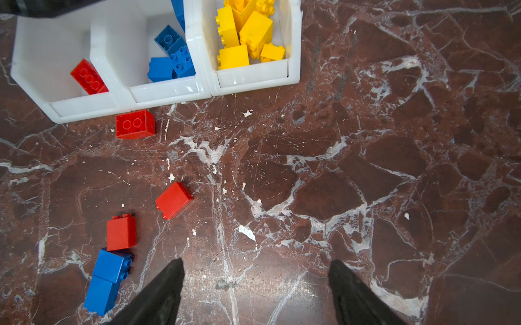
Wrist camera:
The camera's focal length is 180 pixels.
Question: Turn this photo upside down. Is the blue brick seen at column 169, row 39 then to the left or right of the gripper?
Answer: right

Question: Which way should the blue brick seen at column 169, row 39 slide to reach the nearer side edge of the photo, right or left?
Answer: left

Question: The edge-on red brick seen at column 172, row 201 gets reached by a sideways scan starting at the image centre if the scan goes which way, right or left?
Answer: left

